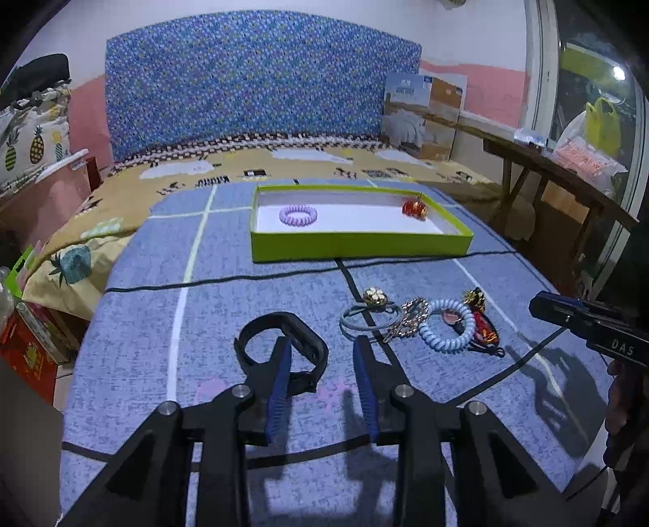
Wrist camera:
Find the depth of the green tray at <361, 245>. Report lengths in mm. Leave out the unit.

259

quick q: the bed at <122, 195> farther from cam than the point at <159, 289>? Reply YES or NO.

YES

in the picture how much farther away the gold clip at <408, 320> is than the point at <355, 478>
Report lengths in mm. Leave out the unit.

95

I want to know how far the gold flower at <373, 308> is from the camera. Report lengths in mm. Leave out the unit.

214

Order the point at <323, 222> and the blue cloth-covered table at <142, 324> by distance to the camera: which is closest?

blue cloth-covered table at <142, 324>

